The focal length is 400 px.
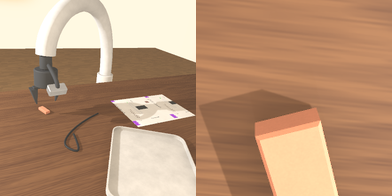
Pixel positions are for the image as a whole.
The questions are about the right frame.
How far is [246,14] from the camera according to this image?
10.7cm

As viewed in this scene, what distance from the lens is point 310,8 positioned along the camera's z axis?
108mm

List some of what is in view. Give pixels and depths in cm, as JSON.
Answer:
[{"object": "block", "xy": [302, 181], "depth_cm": 11.7}]

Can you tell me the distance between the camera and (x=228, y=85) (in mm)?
115

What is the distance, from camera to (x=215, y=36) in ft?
0.36

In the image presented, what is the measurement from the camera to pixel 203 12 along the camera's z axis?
0.347 feet

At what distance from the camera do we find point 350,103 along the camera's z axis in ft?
0.40

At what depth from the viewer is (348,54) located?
114mm

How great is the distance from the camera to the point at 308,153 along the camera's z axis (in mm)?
114
